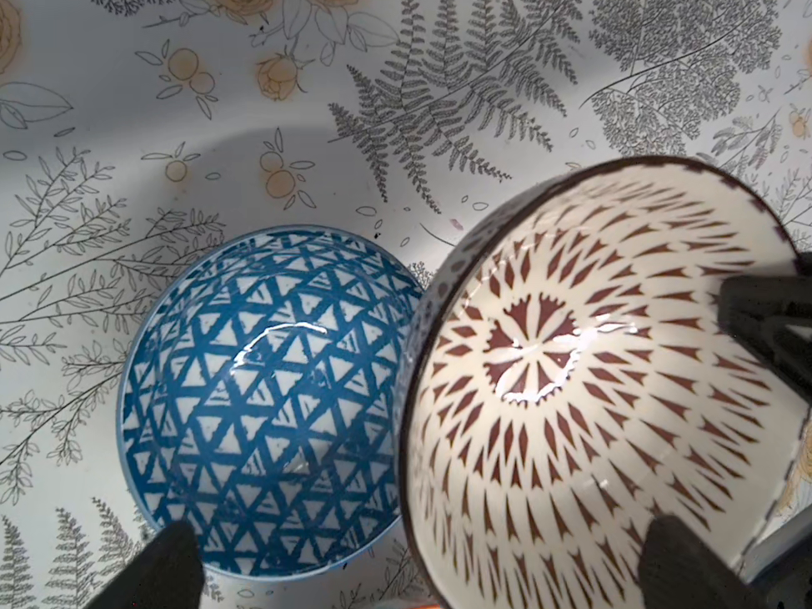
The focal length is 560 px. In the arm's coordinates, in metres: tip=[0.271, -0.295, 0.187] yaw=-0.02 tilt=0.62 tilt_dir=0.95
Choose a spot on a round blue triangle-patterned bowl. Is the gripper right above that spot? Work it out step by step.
Round blue triangle-patterned bowl: pixel (265, 358)
Spot straight below the gripper: (278, 359)
Error right in the image ≈ -0.006 m
Error up in the image ≈ 0.001 m
Image right, in the arm's axes = (cos(yaw), sin(yaw)) = (cos(-0.02), sin(-0.02)) = (1.000, -0.020)
Image up, in the arm's axes = (-sin(yaw), cos(yaw)) = (0.020, 1.000)
Move = error right × image right + error up × image up = -0.006 × (1.000, -0.020) + 0.001 × (0.020, 1.000) = (-0.006, 0.001) m
Target = tip + move = (0.271, -0.295) + (-0.006, 0.001) = (0.265, -0.294) m
Length of the move = √((-0.006)² + 0.001²) = 0.006 m
Lined up (within 0.02 m)? 0.006 < 0.02, so yes
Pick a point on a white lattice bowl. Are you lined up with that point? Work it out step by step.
White lattice bowl: pixel (587, 413)
Spot straight below the gripper: (278, 359)
Error right in the image ≈ 0.078 m
Error up in the image ≈ -0.002 m
Image right, in the arm's axes = (cos(yaw), sin(yaw)) = (cos(-0.02), sin(-0.02)) = (1.000, -0.020)
Image up, in the arm's axes = (-sin(yaw), cos(yaw)) = (0.020, 1.000)
Move = error right × image right + error up × image up = 0.078 × (1.000, -0.020) + (-0.002) × (0.020, 1.000) = (0.078, -0.004) m
Target = tip + move = (0.271, -0.295) + (0.078, -0.004) = (0.349, -0.299) m
Length of the move = √(0.078² + (-0.004)²) = 0.078 m
Lined up (within 0.02 m)? 0.078 ≥ 0.02, so no
